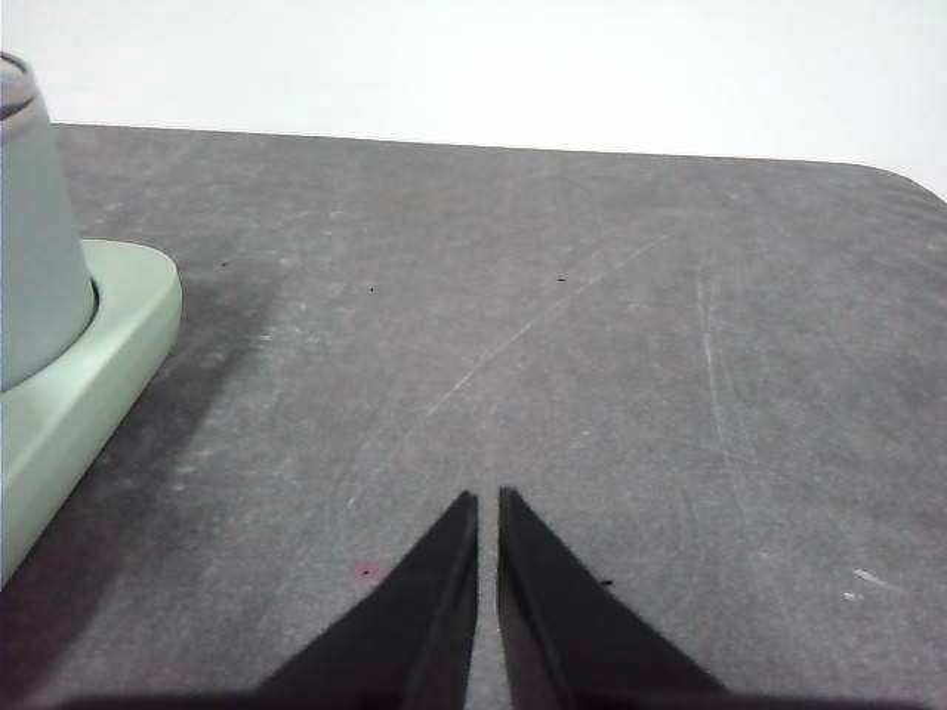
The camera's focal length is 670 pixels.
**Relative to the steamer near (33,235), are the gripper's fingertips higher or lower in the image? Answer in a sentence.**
In the image, the gripper's fingertips appear lower than the steamer near (33,235).

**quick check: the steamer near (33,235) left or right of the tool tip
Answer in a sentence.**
Relative to the end effector, the steamer near (33,235) falls on the left.

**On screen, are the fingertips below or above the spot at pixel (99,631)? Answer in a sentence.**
In the frame, the fingertips are above the spot at pixel (99,631).

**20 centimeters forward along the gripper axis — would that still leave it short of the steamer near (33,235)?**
no

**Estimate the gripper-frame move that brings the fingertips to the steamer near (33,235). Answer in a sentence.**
The TCP reaches the steamer near (33,235) after a tool-frame translation of 15.9 centimeters to the left, 2.5 centimeters up and 13.0 centimeters forward.

